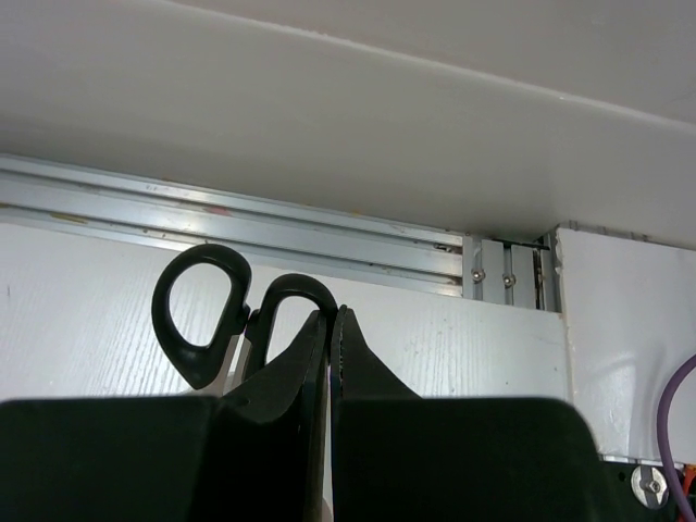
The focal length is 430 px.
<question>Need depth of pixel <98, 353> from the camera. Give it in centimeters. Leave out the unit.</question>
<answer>29</answer>
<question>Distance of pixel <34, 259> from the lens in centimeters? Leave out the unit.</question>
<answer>31</answer>
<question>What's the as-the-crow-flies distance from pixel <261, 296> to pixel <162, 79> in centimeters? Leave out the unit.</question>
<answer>16</answer>
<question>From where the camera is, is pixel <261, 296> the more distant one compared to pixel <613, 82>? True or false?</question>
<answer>True</answer>
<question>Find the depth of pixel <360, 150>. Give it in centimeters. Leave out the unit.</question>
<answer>32</answer>
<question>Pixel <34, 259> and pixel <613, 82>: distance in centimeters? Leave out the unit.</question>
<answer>40</answer>
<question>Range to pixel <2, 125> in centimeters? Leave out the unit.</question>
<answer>33</answer>
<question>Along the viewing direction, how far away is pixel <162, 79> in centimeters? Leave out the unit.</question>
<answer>27</answer>
